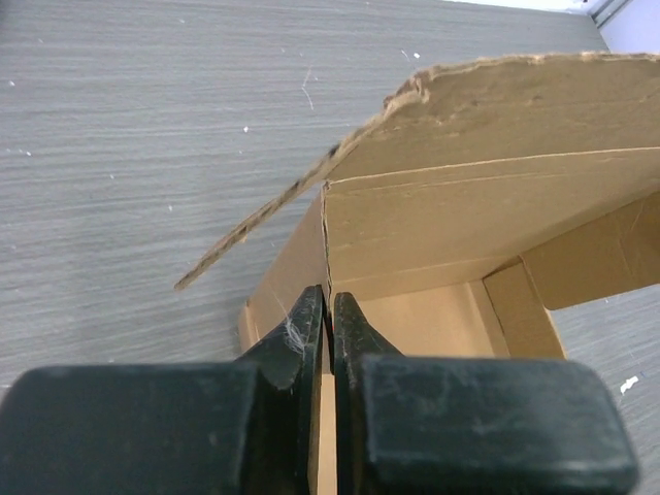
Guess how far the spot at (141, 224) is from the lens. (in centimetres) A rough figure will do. About 34 cm
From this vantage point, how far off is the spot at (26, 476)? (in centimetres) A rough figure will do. About 3 cm
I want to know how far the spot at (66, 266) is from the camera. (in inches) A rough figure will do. About 12 in
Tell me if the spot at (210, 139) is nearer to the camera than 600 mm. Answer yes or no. Yes
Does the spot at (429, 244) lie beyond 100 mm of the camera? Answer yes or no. Yes
